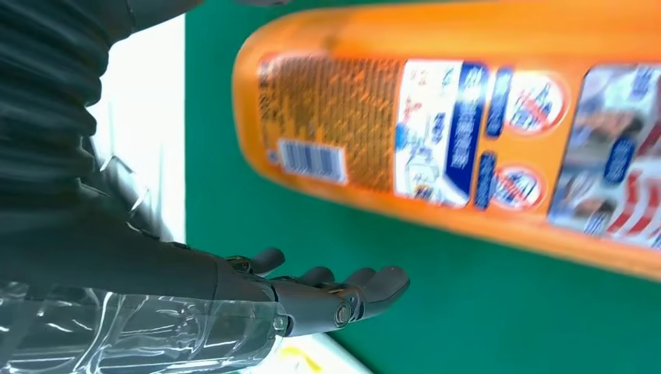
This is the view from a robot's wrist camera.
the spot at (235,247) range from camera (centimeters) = 29
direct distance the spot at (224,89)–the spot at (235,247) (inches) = 5
